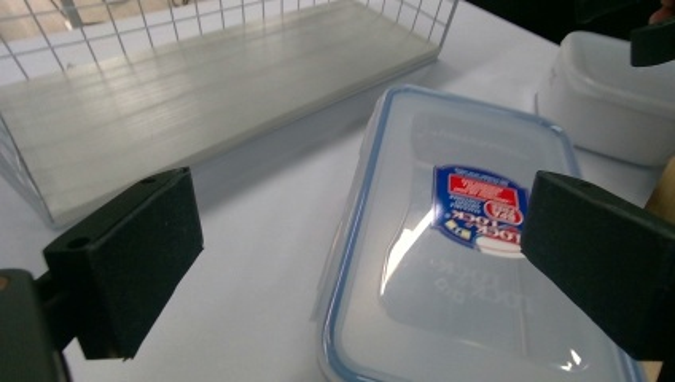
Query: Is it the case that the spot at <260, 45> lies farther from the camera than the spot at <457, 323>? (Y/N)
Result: Y
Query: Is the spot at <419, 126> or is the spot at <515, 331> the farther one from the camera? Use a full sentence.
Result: Of the spot at <419, 126> and the spot at <515, 331>, the one sitting further away is the spot at <419, 126>.
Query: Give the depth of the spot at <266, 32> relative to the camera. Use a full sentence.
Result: In camera coordinates, the spot at <266, 32> has a depth of 36.8 cm.
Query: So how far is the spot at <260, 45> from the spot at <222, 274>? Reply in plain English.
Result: Straight-line distance, the spot at <260, 45> to the spot at <222, 274>: 24.4 cm.
